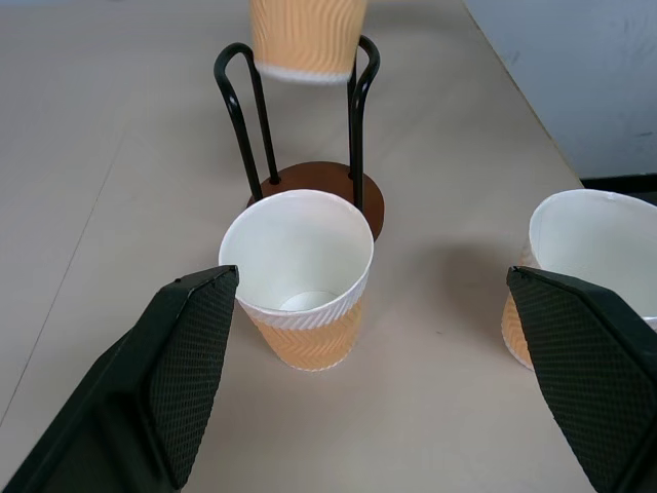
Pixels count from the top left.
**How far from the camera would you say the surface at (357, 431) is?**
Around 21.8 centimeters

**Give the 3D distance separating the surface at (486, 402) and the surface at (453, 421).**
Around 2.2 centimeters

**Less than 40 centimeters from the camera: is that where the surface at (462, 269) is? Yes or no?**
Yes

